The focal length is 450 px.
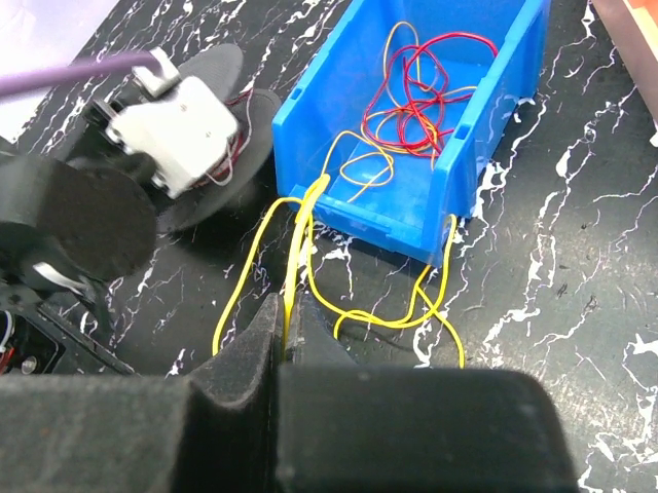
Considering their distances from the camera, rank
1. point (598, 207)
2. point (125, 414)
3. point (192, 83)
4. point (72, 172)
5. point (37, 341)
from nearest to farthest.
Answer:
point (125, 414)
point (72, 172)
point (192, 83)
point (598, 207)
point (37, 341)

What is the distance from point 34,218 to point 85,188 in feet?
0.09

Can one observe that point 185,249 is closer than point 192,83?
No

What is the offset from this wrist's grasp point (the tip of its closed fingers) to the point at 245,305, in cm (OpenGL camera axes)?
(-6.8, -3.8, -27.8)

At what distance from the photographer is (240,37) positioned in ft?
1.98

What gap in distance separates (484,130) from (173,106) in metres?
0.22

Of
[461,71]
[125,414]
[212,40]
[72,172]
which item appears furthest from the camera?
[212,40]

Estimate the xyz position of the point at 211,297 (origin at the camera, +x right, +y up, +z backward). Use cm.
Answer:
(-11.8, -5.1, -44.2)

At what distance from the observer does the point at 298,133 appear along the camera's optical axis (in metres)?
0.37

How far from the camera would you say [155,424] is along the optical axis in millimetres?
31

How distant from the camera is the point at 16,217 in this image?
182 mm

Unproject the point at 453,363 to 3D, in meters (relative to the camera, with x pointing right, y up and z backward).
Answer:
(0.096, -0.090, -0.346)

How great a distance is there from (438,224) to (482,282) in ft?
0.28

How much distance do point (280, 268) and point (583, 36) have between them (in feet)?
1.20

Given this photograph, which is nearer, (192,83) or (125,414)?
(125,414)

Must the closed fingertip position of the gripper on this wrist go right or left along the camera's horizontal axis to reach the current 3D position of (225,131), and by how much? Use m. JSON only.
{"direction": "left", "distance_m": 0.052}

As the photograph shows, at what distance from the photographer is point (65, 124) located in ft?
2.14

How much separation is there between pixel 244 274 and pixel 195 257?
0.07 meters

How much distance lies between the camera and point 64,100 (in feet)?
2.23

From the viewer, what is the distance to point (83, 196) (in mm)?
202

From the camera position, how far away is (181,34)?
0.65 meters

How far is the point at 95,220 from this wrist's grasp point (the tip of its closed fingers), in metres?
0.12

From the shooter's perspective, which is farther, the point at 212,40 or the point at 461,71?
the point at 212,40

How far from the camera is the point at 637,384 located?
305mm

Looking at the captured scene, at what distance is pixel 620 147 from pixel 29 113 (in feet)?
2.65

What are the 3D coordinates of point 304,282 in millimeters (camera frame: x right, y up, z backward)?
(-23, -34, -416)

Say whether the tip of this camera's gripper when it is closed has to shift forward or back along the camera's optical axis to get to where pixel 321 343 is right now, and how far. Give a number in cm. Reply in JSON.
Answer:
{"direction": "back", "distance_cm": 5.3}
